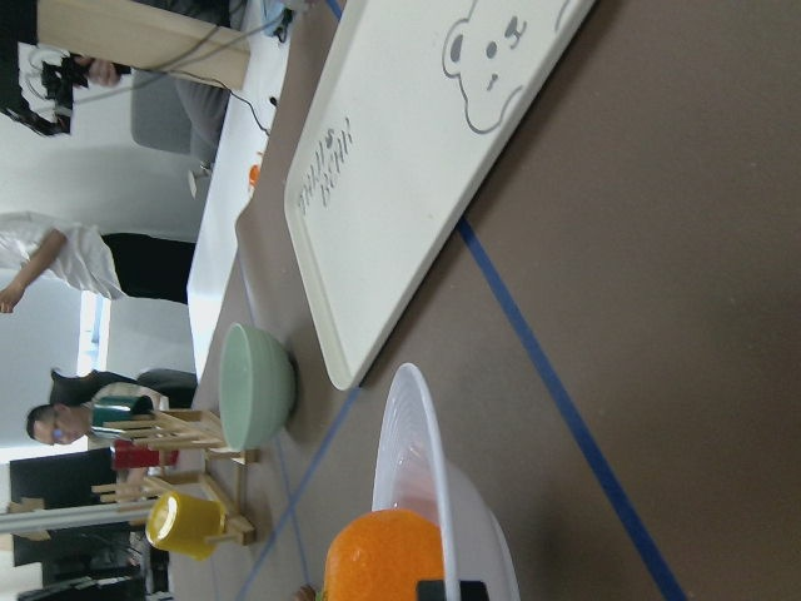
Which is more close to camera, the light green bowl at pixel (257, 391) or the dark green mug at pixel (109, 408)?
The light green bowl
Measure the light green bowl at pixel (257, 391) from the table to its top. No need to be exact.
About 6 centimetres
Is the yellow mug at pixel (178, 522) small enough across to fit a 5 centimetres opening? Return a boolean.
False
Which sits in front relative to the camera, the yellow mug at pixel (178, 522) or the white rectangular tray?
The white rectangular tray
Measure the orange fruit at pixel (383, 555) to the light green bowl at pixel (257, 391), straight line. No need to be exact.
About 39 centimetres
